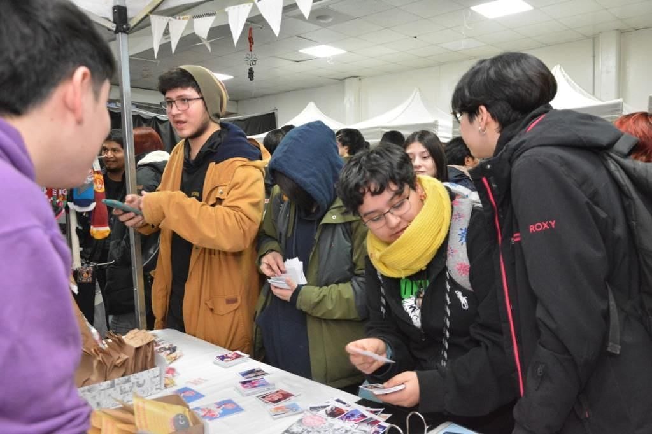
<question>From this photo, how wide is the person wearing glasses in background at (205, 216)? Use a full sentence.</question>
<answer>Edge to edge, the person wearing glasses in background at (205, 216) spans 0.44 m.</answer>
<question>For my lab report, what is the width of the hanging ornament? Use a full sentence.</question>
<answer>From the image, the width of the hanging ornament is estimated at 0.08 m.</answer>
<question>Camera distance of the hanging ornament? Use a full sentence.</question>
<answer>The distance from the camera to the hanging ornament is 5.02 m.</answer>
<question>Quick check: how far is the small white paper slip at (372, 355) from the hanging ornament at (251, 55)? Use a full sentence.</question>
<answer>The small white paper slip at (372, 355) and the hanging ornament at (251, 55) are 3.67 m apart.</answer>
